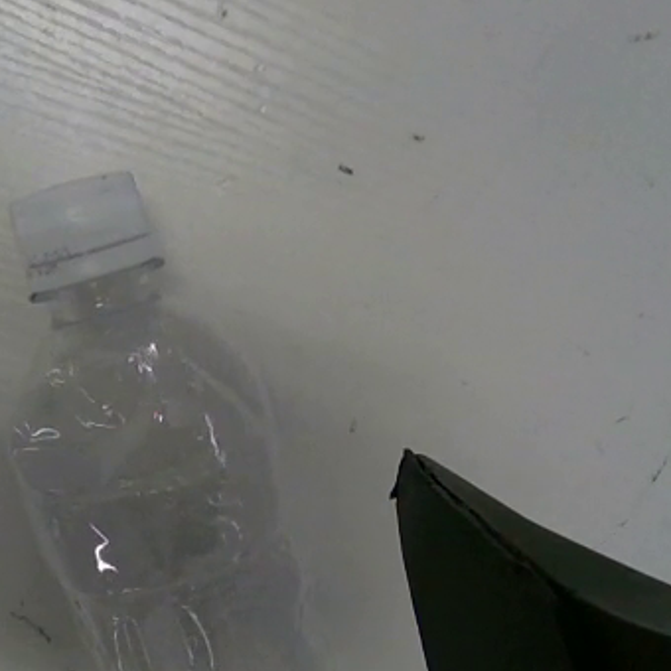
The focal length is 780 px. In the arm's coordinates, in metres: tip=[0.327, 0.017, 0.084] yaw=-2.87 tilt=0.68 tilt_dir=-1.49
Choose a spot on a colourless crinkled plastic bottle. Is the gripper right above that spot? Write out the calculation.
Colourless crinkled plastic bottle: at (162, 571)
Spot straight below the gripper: (178, 436)
Offset right in the image ~ -0.004 m
Offset up in the image ~ -0.031 m
Image right, in the arm's axes = (cos(yaw), sin(yaw)) = (cos(-2.87), sin(-2.87)) = (-0.963, -0.268)
Image up, in the arm's axes = (-sin(yaw), cos(yaw)) = (0.268, -0.963)
Move = offset right * image right + offset up * image up = -0.004 * (-0.963, -0.268) + (-0.031) * (0.268, -0.963) = (-0.004, 0.031) m
New position = tip + move = (0.327, 0.017) + (-0.004, 0.031) = (0.323, 0.048) m
Distance to move = sqrt((-0.004)**2 + 0.031**2) = 0.031 m
Lined up (within 0.02 m)? 0.031 >= 0.02, so no
